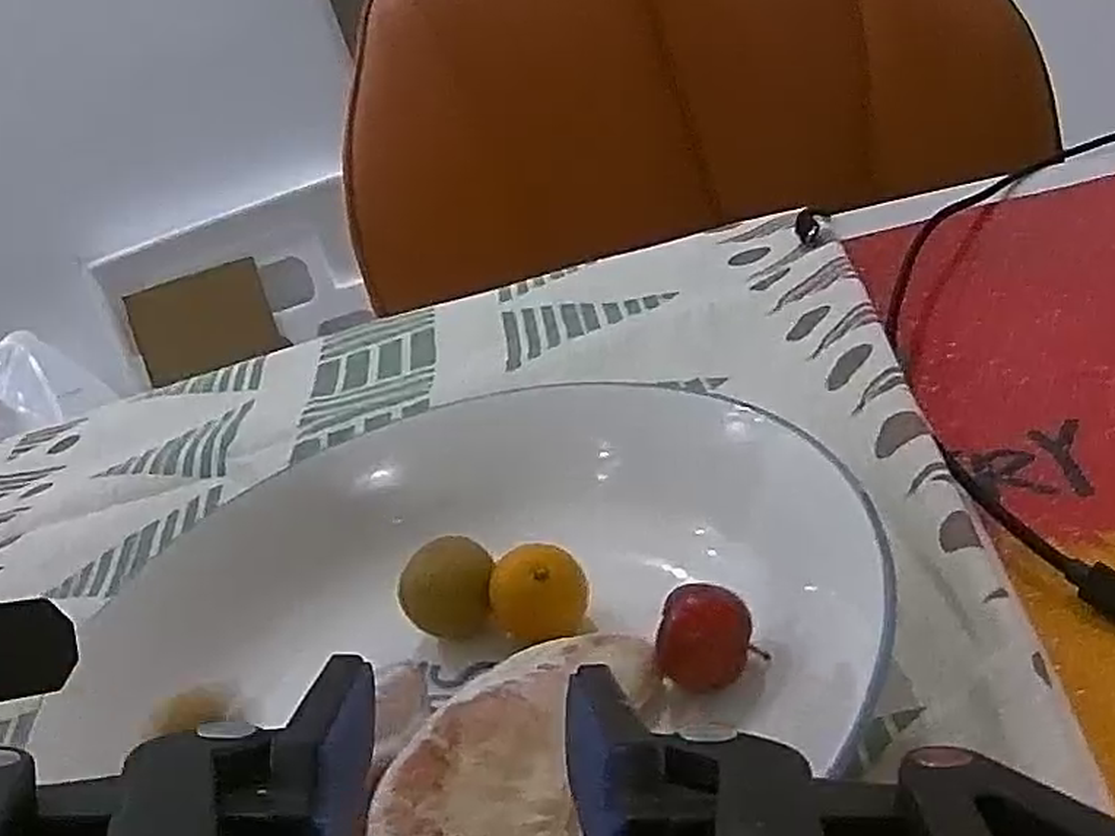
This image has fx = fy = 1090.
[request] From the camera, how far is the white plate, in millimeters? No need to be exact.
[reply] 280
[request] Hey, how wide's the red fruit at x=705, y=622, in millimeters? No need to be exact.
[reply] 21
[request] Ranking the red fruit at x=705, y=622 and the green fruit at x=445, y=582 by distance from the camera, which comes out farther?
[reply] green fruit
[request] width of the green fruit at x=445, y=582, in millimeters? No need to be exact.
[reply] 23
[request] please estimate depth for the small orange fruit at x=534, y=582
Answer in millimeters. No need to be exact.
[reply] 262
